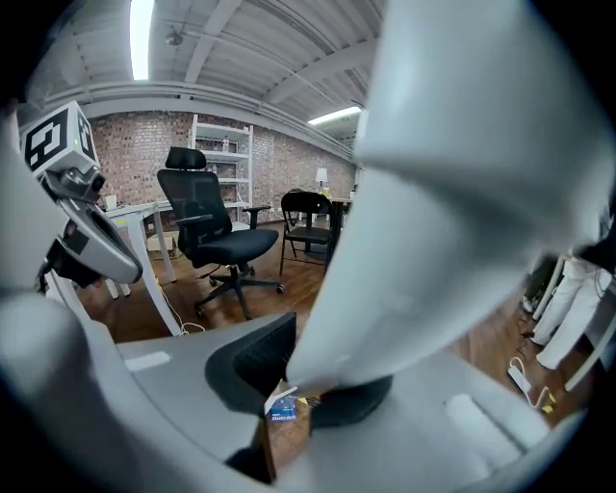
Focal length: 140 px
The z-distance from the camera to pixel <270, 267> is 5.1 ft.
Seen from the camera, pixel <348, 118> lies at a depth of 9.5 ft.
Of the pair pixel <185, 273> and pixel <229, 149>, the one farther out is pixel <229, 149>.
